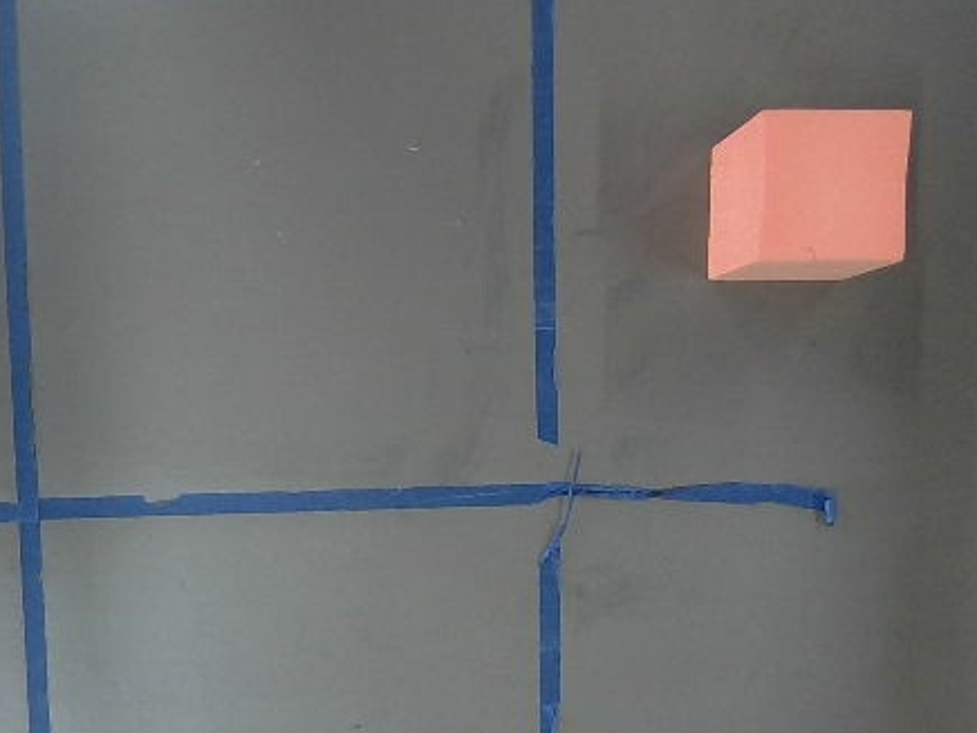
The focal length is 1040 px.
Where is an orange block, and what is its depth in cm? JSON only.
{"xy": [807, 180], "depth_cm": 41.5}
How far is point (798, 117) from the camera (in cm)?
41.4
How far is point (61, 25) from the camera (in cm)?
46.3
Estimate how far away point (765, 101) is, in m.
0.47
